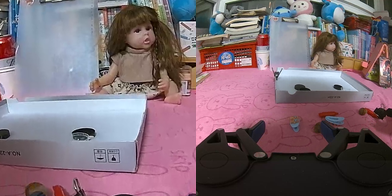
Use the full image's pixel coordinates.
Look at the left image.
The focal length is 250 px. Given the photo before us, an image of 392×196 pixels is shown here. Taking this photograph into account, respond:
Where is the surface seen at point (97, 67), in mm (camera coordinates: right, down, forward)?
(-1, -79, 631)

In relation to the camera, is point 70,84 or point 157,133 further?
point 70,84

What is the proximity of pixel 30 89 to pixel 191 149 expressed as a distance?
45.5cm

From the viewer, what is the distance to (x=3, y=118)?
1.595ft

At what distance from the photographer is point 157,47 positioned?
0.563m

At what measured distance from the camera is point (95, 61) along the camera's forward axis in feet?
2.082

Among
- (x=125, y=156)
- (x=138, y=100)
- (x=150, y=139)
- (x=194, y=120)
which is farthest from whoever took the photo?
(x=138, y=100)

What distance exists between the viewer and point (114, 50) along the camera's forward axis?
59.7 centimetres

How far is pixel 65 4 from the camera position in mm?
664

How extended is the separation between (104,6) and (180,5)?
203mm

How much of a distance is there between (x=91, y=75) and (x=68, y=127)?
0.819ft

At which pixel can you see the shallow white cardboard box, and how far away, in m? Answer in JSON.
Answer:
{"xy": [40, 147], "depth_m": 0.269}

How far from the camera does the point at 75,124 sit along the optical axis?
41.4cm

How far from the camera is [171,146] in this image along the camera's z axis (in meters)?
0.317

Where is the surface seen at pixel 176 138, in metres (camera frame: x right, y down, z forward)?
(0.112, 0.056, 0.340)

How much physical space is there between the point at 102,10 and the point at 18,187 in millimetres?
548

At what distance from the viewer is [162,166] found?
0.874ft

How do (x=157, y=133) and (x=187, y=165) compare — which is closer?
(x=187, y=165)
